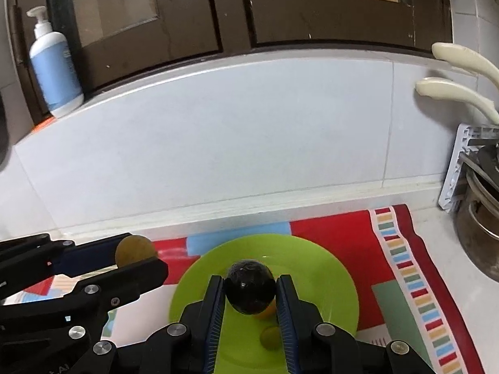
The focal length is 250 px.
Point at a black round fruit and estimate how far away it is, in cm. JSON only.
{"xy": [249, 286], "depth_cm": 11.1}
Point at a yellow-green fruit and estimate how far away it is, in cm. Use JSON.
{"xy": [134, 248], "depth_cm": 13.7}
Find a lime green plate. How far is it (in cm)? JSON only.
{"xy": [247, 371], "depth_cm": 21.6}
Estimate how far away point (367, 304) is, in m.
0.26
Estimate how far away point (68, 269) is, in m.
0.12
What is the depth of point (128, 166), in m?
0.32
